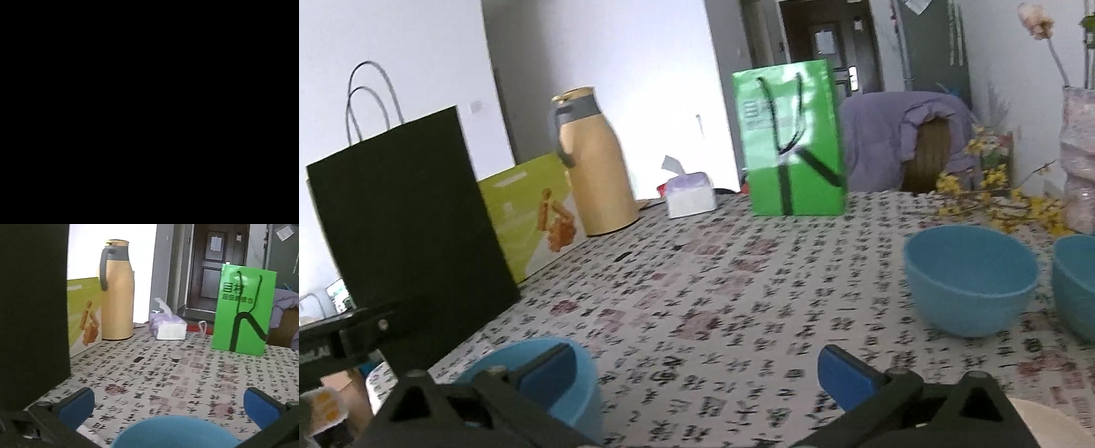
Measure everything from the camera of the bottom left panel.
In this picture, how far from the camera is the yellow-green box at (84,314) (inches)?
25.0 in
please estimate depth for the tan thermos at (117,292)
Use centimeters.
73.2 cm
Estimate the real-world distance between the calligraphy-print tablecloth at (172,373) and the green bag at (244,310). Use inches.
13.1 in
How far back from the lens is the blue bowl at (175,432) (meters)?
0.294 m
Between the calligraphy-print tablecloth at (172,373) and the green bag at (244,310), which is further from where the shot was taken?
the green bag
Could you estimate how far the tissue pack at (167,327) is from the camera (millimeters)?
818 mm
